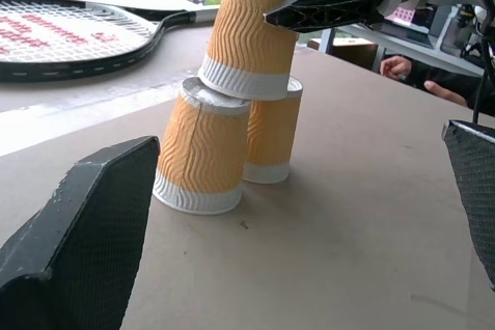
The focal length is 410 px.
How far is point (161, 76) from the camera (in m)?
0.503
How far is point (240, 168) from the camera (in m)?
0.307
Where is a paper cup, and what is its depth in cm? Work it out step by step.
Location: (203, 150)
Endpoints: (193, 213), (216, 93)
Size in the image = √((216 − 193)² + (213 − 93)²) = 122 px
True size ≈ 8.7 cm
Depth = focal length × true size ÷ size in the image = 410 × 8.7 ÷ 122 = 29.2 cm
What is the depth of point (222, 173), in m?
0.296
